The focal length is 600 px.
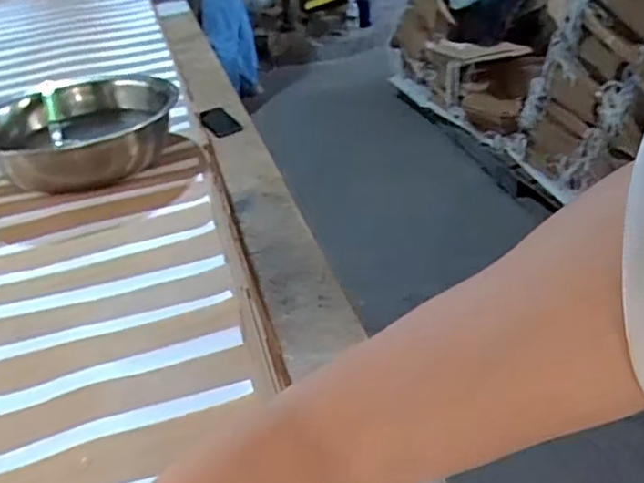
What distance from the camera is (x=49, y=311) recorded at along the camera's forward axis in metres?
0.833

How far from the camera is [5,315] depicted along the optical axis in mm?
823

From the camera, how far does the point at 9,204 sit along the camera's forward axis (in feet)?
3.596

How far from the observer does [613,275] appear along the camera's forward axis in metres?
0.248

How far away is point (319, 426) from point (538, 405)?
0.358ft

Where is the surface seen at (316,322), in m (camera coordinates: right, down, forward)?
(-0.009, 0.135, 1.014)

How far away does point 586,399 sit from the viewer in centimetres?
26.2

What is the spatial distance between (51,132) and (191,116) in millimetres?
283

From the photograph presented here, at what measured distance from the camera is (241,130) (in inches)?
65.46

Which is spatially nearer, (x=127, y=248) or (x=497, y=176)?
(x=127, y=248)

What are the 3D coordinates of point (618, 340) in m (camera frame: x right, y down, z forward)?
(0.126, 0.042, 0.252)

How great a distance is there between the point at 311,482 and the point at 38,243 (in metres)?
0.814

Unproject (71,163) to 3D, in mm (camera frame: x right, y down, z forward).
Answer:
(-423, -132, 1045)

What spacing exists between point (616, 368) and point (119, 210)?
3.137 ft

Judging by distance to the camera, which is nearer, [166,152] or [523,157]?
[166,152]

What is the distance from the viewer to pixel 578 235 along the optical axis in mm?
254

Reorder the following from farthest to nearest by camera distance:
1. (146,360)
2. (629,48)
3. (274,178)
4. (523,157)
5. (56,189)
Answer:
(523,157) > (629,48) > (274,178) > (56,189) > (146,360)

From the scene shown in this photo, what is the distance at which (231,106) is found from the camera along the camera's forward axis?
177.7 cm

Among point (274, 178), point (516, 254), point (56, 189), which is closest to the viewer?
point (516, 254)

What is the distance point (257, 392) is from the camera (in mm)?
674

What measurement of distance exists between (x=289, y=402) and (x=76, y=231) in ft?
2.536

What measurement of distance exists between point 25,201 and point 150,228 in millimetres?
276

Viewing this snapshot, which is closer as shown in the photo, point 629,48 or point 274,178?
point 274,178
